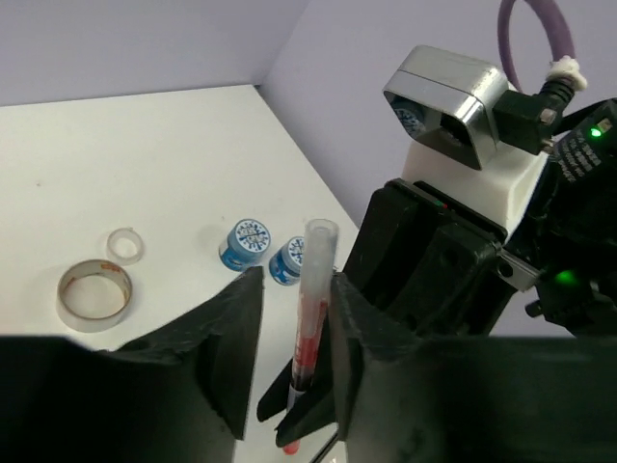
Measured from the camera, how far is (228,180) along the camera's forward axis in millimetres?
731

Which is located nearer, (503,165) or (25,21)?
(503,165)

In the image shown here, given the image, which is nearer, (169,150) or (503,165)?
(503,165)

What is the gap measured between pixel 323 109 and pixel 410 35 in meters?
0.246

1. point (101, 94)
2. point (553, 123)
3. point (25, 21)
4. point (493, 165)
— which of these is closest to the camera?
point (553, 123)

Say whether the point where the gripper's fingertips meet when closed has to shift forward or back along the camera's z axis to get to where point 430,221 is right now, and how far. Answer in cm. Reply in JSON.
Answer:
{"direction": "forward", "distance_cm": 1.9}

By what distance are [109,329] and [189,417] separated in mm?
510

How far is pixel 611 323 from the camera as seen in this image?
0.743ft

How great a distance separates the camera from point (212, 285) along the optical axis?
1.992 ft

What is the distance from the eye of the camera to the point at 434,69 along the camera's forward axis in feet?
0.470

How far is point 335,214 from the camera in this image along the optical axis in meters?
0.849

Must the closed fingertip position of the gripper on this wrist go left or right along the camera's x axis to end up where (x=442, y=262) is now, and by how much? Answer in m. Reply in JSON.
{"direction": "right", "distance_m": 0.061}

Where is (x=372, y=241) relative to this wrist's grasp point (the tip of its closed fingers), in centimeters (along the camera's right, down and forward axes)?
(3.6, -1.4, 2.9)

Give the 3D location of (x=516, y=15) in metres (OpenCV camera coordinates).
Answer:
(0.325, -0.343, 0.586)

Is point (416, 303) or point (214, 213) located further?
point (214, 213)

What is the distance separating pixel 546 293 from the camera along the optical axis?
0.811ft

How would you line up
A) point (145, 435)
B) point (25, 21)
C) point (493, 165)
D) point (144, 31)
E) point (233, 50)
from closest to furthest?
point (145, 435), point (493, 165), point (25, 21), point (144, 31), point (233, 50)

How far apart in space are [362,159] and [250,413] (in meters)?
0.563

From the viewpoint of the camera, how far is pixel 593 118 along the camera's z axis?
0.598ft

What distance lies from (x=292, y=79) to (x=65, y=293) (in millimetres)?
667

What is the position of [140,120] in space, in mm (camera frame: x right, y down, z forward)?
(-309, -211, 691)

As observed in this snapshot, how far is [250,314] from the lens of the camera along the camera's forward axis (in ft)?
0.355

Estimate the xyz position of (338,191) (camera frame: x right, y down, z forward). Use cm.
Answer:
(7.3, -10.5, 91.8)

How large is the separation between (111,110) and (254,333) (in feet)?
2.270

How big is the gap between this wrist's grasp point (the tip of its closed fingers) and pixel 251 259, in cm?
47.2

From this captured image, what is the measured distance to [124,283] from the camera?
20.11 inches

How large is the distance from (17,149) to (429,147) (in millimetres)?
621
